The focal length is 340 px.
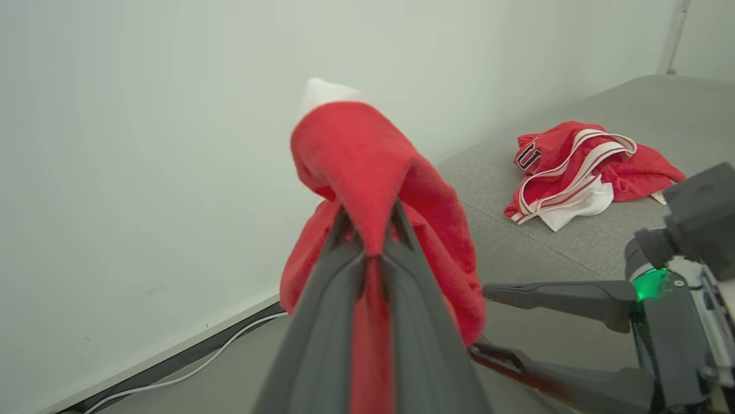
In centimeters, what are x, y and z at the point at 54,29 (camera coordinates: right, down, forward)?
(-35.3, -19.9, 34.6)

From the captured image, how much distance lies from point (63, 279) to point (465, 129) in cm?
83.8

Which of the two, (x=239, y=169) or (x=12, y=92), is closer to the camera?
(x=12, y=92)

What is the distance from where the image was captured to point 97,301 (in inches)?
20.11

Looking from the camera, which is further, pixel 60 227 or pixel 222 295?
pixel 222 295

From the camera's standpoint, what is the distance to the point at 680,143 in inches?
22.57

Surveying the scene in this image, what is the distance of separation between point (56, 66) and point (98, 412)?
22.41 inches

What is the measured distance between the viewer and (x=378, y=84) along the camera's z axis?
2.139 feet

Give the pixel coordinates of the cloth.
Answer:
[370,171]

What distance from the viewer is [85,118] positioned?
403 mm

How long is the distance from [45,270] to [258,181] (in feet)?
1.049

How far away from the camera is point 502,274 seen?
1.615 feet

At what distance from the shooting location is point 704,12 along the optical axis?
3.854 feet

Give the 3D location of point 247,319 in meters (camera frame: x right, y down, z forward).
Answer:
(-0.242, 0.226, 0.698)

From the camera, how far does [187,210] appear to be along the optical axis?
0.536 metres

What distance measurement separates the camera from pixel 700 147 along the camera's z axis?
1.788 feet

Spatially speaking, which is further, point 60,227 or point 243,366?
point 243,366

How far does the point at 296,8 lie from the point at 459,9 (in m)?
0.360
